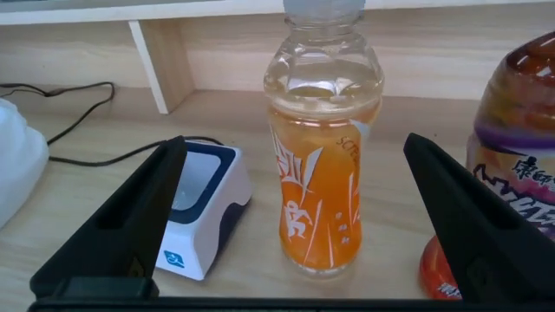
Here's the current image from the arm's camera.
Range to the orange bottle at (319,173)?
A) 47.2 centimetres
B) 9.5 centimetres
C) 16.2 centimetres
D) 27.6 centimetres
C
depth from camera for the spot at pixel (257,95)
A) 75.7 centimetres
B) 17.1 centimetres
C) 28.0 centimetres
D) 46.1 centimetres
D
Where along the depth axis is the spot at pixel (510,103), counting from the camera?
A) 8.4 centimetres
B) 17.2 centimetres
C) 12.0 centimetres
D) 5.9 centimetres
C
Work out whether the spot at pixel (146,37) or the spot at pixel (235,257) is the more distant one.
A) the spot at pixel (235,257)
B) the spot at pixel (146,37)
B
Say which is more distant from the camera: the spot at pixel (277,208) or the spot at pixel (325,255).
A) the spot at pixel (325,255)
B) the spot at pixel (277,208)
B
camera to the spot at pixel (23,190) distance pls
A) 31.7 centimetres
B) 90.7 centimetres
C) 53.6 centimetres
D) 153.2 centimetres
A
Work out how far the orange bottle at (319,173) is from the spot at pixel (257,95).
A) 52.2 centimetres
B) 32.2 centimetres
B
